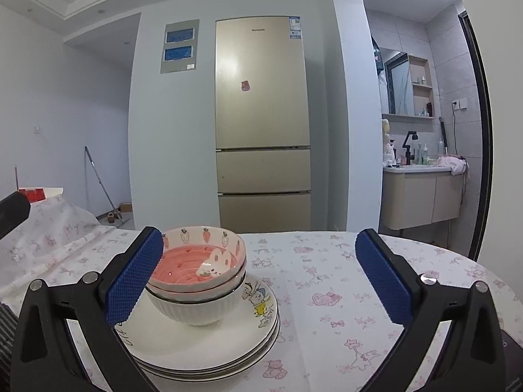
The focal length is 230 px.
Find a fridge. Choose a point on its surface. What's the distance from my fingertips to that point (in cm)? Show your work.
Where the fingertips would meet: at (259, 226), depth ≈ 12.9 cm
Fridge: at (261, 101), depth ≈ 121.9 cm
Ahead = object depth - fingertip depth = 121.9 - 12.9 = 109.0 cm
Right of the fingertips ≈ 2.2 cm
Down from the fingertips ≈ -37.8 cm
Straight-line distance = sqrt(ahead^2 + right^2 + down^2) = sqrt(109.0^2 + 2.2^2 + (-37.8)^2) = 115.4 cm
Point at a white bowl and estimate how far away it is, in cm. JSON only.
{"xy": [193, 313], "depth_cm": 18.1}
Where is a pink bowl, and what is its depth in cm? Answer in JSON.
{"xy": [199, 259], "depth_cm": 28.1}
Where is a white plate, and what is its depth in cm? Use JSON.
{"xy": [164, 343], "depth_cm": 18.7}
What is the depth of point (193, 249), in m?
0.286
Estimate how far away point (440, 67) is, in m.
1.536
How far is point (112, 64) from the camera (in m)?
2.848
